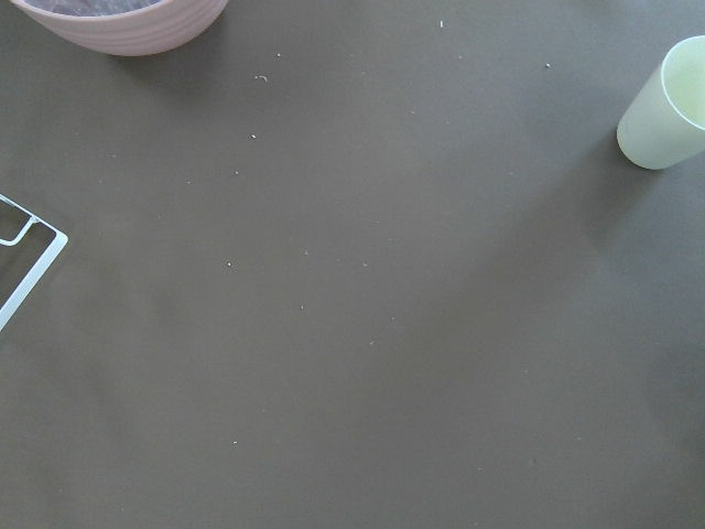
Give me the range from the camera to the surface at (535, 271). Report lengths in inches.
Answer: 15.8 inches.
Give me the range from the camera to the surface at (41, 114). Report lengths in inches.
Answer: 16.7 inches.
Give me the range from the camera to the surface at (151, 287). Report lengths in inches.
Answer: 15.4 inches.
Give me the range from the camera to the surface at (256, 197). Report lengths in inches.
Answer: 16.2 inches.
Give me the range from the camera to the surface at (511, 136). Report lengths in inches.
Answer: 16.9 inches.
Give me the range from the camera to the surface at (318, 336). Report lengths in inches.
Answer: 15.2 inches.
